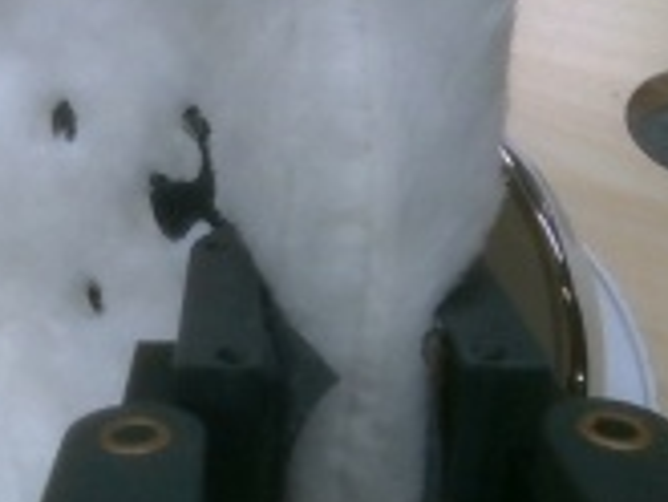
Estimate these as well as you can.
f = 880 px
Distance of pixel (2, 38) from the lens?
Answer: approx. 105 millimetres
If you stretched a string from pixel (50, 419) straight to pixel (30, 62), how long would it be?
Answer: approx. 48 millimetres
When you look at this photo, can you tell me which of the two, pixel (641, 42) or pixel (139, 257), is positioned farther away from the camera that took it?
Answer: pixel (641, 42)
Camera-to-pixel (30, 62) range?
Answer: approx. 103 millimetres
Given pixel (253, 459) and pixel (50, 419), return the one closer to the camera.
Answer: pixel (253, 459)
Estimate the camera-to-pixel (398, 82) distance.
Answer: approx. 74 millimetres
